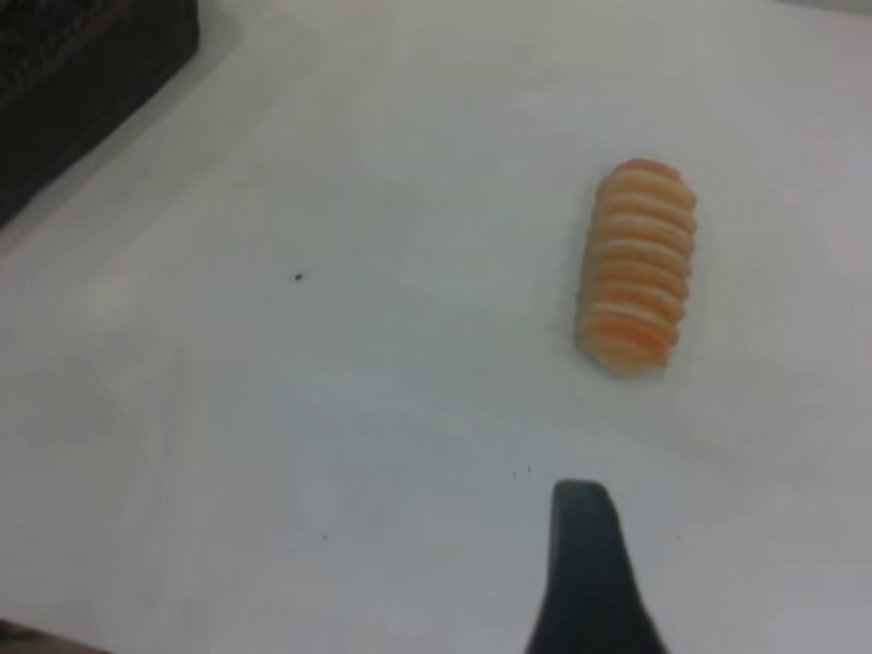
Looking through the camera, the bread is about 479 mm away.
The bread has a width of 61 mm.
